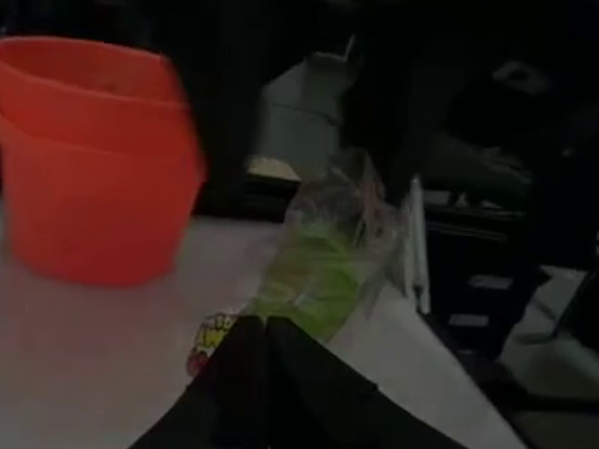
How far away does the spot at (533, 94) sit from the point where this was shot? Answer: 19.6 cm
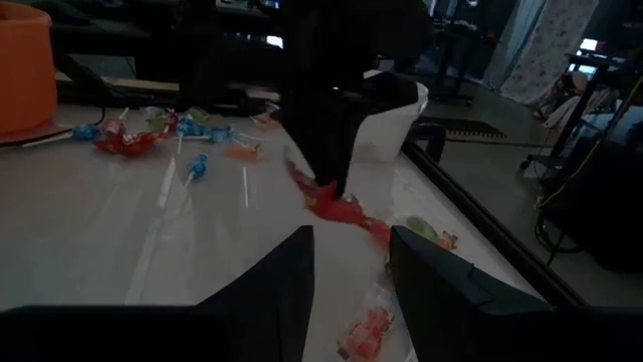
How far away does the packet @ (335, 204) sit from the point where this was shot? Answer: 24.5 cm
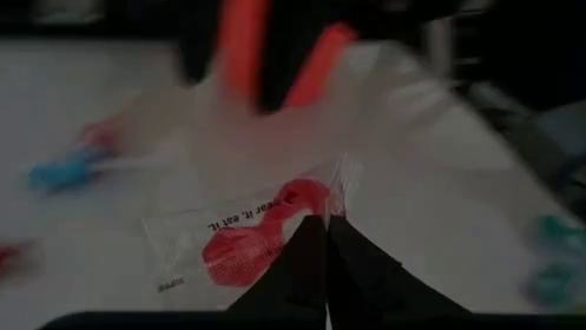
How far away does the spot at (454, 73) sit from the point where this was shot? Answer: 51.3 cm
